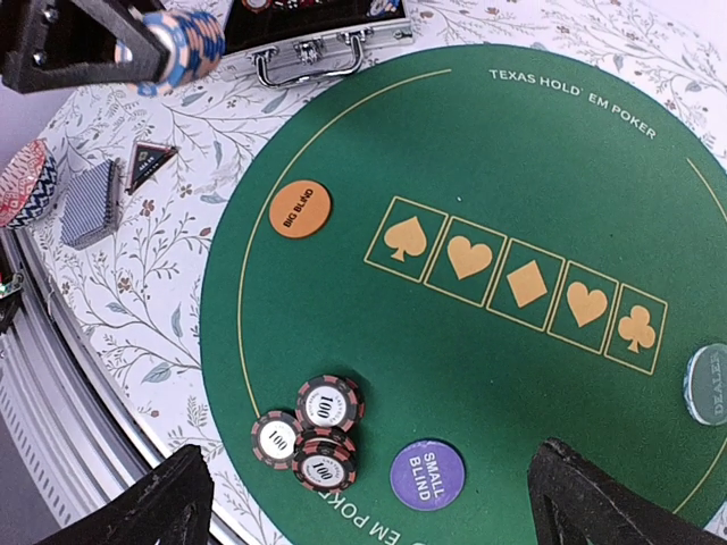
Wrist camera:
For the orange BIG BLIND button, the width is 0.05 m.
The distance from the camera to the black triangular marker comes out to 0.34 m.
